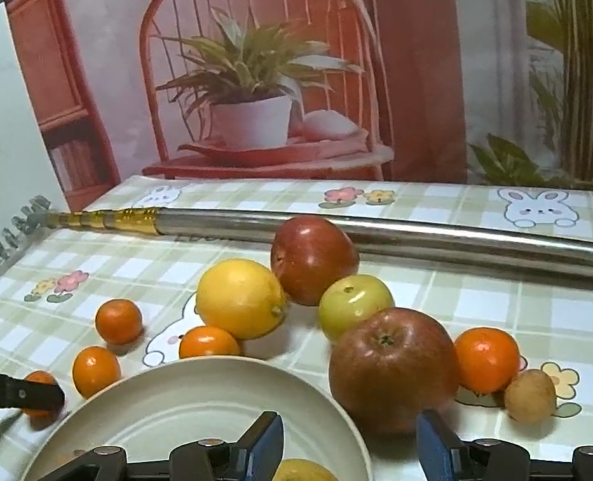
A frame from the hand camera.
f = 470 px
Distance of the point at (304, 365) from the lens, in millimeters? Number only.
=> 293
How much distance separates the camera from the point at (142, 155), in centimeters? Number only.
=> 87
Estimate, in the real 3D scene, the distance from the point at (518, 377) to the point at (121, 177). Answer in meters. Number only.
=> 0.86
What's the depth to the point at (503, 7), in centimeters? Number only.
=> 53
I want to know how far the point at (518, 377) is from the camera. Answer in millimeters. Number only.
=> 216
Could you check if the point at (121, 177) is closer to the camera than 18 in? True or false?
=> false
